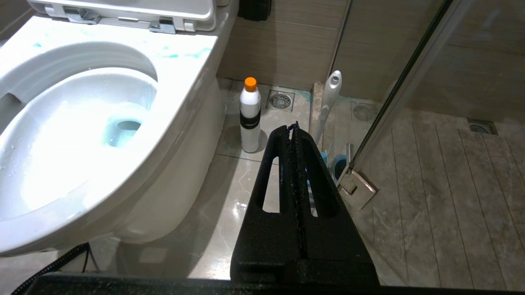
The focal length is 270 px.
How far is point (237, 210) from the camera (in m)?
0.775
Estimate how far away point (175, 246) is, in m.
0.711
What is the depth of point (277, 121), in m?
0.966
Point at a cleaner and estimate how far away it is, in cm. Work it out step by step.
Position in the image: (250, 115)
Opposite edges: (239, 114), (260, 114)
Span in the image = 260 - 239 = 21 px
Real span ≈ 5.9 cm
Depth = focal length × real span / span in the image = 270 × 5.9 / 21 = 75.9 cm
